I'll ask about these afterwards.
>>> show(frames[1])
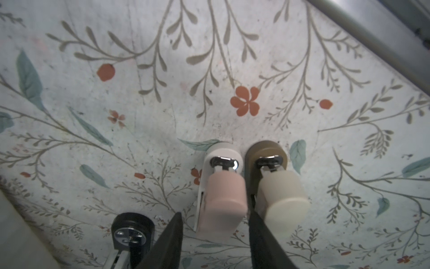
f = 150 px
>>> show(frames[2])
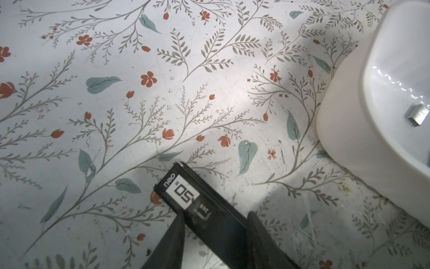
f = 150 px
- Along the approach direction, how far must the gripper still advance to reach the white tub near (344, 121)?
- around 0.050 m
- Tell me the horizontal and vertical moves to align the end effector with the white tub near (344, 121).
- 0.105 m to the right; 0.043 m up
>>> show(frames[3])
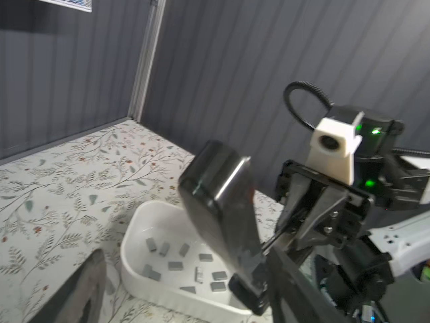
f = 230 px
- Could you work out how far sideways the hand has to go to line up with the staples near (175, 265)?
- 0.016 m to the left
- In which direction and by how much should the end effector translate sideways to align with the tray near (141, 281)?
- 0.061 m to the left
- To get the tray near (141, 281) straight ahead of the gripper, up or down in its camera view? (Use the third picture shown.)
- down
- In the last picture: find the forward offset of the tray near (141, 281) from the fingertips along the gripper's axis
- around 0.142 m
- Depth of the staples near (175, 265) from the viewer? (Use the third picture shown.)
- around 0.431 m
